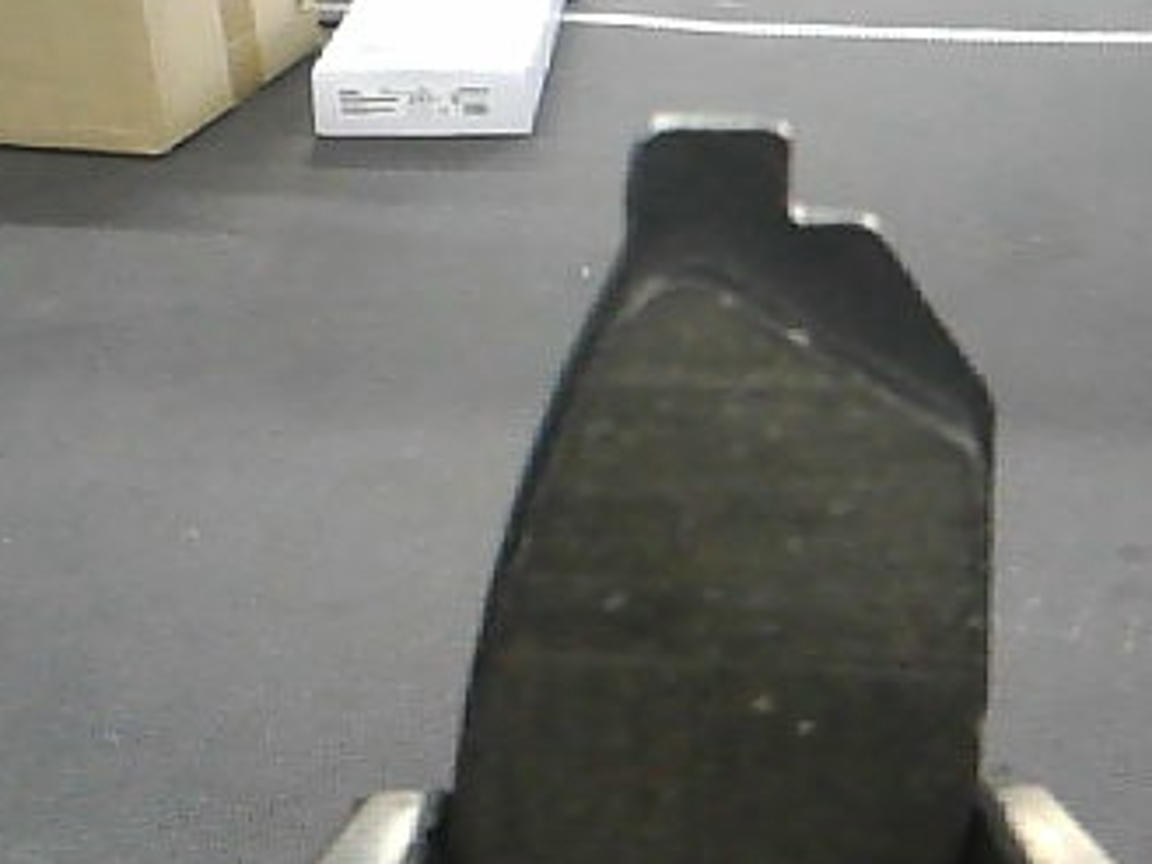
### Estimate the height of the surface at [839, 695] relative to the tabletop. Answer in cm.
29.0

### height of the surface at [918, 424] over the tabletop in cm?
30.5

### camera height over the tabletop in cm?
36.1

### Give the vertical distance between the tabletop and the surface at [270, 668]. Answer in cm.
0.0

